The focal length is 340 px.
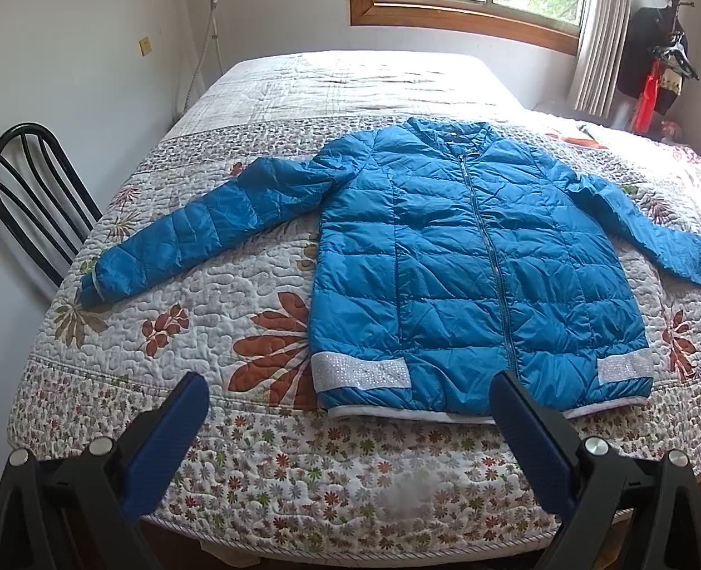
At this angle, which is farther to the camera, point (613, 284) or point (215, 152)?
point (215, 152)

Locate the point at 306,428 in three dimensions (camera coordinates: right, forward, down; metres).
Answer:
(-0.043, 0.314, 0.141)

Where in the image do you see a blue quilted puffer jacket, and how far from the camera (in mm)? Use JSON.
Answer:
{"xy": [465, 273], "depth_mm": 393}

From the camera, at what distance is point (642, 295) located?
1.258ft

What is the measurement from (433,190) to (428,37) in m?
1.623

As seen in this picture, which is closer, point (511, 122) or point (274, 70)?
point (511, 122)

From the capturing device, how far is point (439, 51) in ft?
5.138

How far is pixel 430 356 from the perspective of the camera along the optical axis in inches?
13.20

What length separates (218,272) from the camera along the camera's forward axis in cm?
44.2

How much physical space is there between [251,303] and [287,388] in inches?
4.80

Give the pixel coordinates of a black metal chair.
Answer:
(36,195)

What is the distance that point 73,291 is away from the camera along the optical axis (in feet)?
1.446

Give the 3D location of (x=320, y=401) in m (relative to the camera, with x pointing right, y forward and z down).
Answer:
(-0.028, 0.310, 0.110)

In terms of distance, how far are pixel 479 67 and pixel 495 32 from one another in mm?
892

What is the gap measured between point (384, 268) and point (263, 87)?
79.6 cm

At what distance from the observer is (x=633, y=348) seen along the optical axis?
0.313m

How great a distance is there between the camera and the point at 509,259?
0.401m

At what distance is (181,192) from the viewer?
0.567 metres

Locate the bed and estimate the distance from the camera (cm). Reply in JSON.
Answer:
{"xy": [292, 478], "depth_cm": 28.1}

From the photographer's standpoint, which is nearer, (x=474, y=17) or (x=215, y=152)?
(x=215, y=152)
